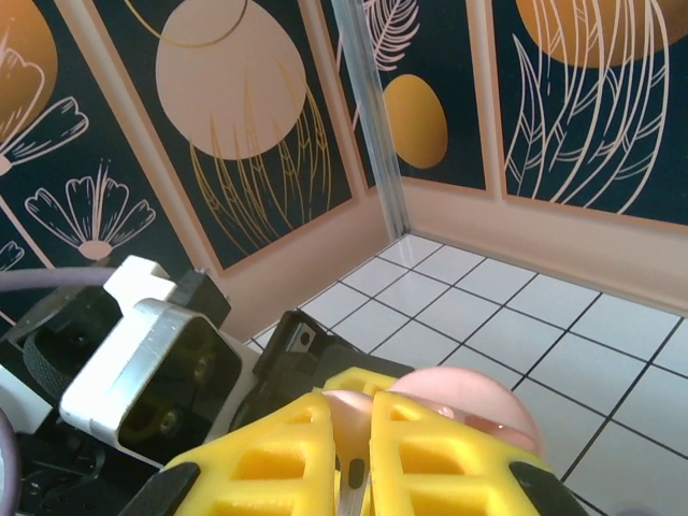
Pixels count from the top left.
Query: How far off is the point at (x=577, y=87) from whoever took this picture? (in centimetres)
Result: Estimated at 54.1 cm.
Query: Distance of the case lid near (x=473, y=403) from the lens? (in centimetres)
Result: 11.9 cm, roughly.
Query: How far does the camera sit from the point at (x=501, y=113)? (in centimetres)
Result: Maybe 64.7 cm.
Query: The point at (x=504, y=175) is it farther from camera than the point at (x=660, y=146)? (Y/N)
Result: Y
